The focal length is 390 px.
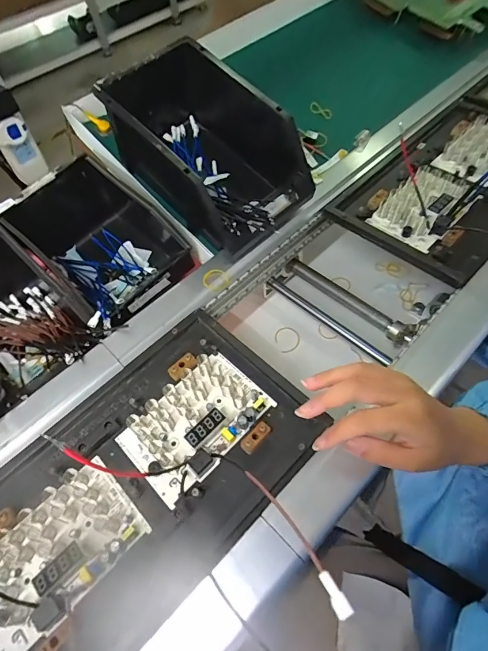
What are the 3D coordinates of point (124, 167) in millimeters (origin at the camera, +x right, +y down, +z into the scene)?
(-166, -219, 536)

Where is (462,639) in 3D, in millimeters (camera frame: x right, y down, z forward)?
(117, 167, 207)

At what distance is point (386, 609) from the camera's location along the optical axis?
449 millimetres

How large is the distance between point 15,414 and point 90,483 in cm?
11.3

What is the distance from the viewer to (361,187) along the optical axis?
0.552 m

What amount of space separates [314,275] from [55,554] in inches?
17.45

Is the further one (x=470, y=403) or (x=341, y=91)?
(x=341, y=91)

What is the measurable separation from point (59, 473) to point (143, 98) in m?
0.472

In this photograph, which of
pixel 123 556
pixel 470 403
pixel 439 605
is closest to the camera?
pixel 123 556

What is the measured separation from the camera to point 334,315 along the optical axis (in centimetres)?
55.7

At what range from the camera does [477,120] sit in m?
0.612

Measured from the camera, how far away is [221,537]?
0.329 m

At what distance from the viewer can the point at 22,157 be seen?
2.179 feet

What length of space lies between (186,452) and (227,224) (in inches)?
9.90

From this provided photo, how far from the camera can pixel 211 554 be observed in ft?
1.060

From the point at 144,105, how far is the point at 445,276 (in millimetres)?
448

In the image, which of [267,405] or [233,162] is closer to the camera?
[267,405]

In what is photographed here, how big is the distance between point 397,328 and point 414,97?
83.0cm

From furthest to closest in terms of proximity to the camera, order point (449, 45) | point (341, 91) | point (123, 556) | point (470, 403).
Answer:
1. point (341, 91)
2. point (449, 45)
3. point (470, 403)
4. point (123, 556)

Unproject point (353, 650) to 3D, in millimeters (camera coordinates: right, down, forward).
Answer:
(122, 363, 433)

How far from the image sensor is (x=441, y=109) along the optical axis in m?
0.681

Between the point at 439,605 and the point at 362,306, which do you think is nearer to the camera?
the point at 439,605

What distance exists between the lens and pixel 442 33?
74.2cm
